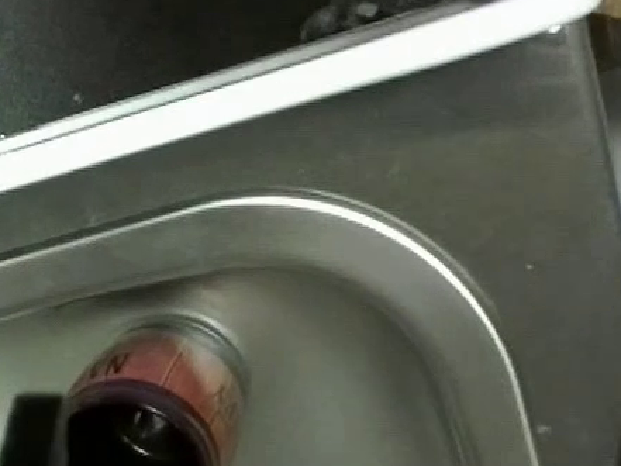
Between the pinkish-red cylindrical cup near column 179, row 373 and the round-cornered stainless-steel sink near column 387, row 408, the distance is 12.1 centimetres.
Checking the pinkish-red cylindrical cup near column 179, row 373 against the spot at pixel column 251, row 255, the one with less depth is the spot at pixel column 251, row 255.
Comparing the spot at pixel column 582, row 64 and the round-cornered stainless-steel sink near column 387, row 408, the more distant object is the round-cornered stainless-steel sink near column 387, row 408.
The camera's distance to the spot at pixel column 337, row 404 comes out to 57.5 centimetres.
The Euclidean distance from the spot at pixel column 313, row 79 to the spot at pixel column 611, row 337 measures 14.6 centimetres.
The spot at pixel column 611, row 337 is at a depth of 40.6 centimetres.
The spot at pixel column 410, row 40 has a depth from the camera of 37.2 centimetres.
